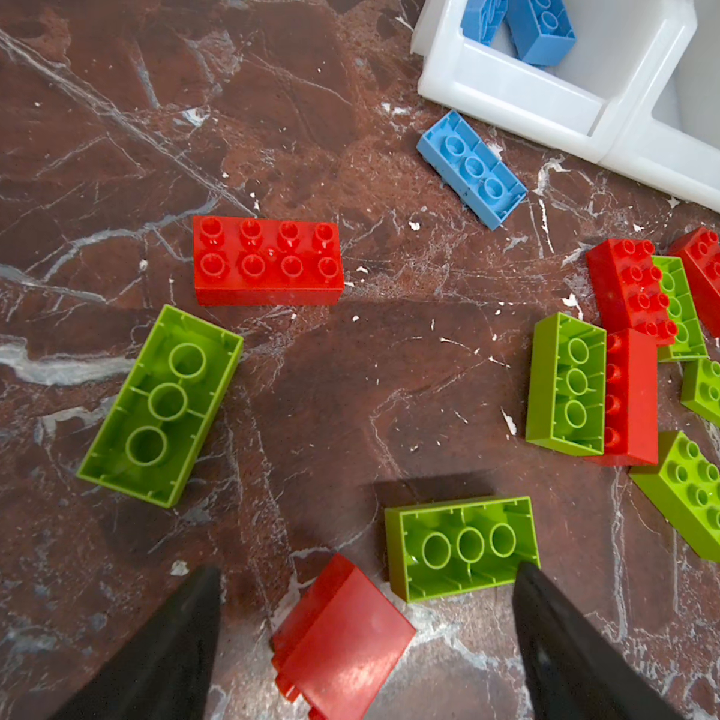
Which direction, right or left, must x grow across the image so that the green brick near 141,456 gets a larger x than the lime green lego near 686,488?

Left.

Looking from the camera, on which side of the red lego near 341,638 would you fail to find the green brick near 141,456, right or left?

Right.

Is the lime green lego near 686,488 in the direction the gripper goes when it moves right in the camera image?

Yes.

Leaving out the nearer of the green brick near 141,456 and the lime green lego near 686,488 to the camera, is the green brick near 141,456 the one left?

No.

